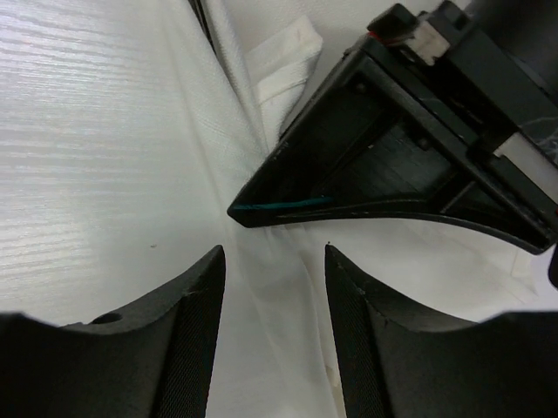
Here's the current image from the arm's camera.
<question>Camera distance of the spot at (340,320)? Reply in plain English.</question>
<answer>The spot at (340,320) has a depth from the camera of 11 centimeters.</answer>
<question>When you look at this picture and think about how far things are from the camera, which would you say is nearer, the spot at (50,198) or the spot at (248,114)? Reply in plain English.</question>
<answer>Looking at the spot at (50,198) and the spot at (248,114), what sits nearer the lens is the spot at (50,198).</answer>
<question>Tell me if the spot at (110,304) is beyond 20 centimeters from the camera. Write 1 for yes and 0 for no.</question>
<answer>0</answer>
<question>Tell me the distance from the camera to the spot at (356,133). Reply in plain English.</question>
<answer>The camera sees the spot at (356,133) at a depth of 12 centimeters.</answer>
<question>what is distance of the spot at (71,18) to the camera
Reply in plain English.</question>
<answer>Along the camera's viewing axis, the spot at (71,18) is 13 centimeters out.</answer>
<question>What's the distance from my viewpoint to the spot at (335,316)? Reply in plain English.</question>
<answer>Relative to the camera, the spot at (335,316) sits at a depth of 12 centimeters.</answer>
<question>Measure the straight-line distance from the spot at (340,320) to the spot at (110,304). Reply in plain English.</question>
<answer>Taking depth into account, the spot at (340,320) and the spot at (110,304) are 10 centimeters apart.</answer>
